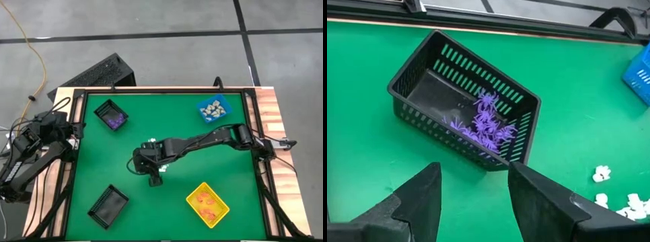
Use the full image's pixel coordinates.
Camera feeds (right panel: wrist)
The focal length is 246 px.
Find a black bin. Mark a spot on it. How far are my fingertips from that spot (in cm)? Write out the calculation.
Where the fingertips would meet: at (475, 175), depth ≈ 11.0 cm
Black bin: at (465, 106), depth ≈ 31.0 cm
Ahead = object depth - fingertip depth = 31.0 - 11.0 = 20.0 cm
Right of the fingertips ≈ 0.6 cm
Down from the fingertips ≈ -5.1 cm
Total distance = √(ahead² + right² + down²) = √(20.0² + 0.6² + (-5.1)²) = 20.6 cm
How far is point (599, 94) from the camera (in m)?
0.475
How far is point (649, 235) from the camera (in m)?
0.038
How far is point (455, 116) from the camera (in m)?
0.295
